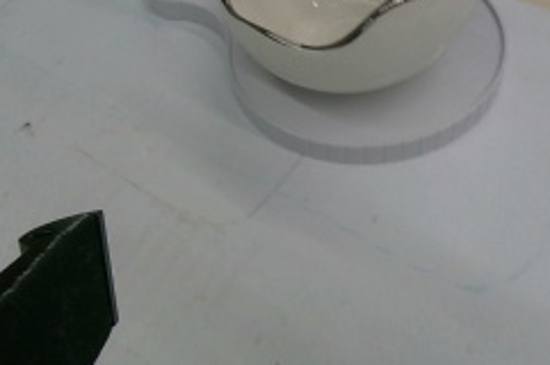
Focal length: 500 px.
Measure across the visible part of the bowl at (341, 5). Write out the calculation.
Actual size: about 11.8 cm
Edges: (222, 14), (468, 14)
Size in pixels = 468 - 222 = 246 px
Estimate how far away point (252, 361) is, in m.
0.226
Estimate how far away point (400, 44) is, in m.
0.221
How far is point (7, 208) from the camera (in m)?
0.283
